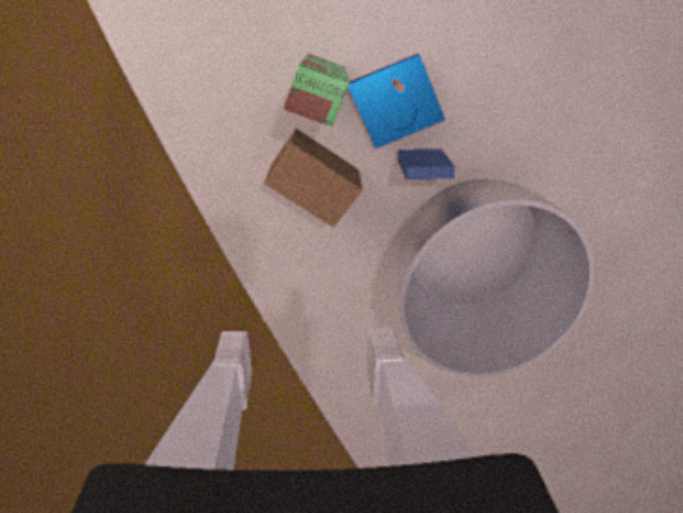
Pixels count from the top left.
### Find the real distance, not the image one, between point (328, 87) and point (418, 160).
118 mm

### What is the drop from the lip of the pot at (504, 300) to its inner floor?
87 mm

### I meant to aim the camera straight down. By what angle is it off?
28 deg

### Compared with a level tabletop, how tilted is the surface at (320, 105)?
0 deg

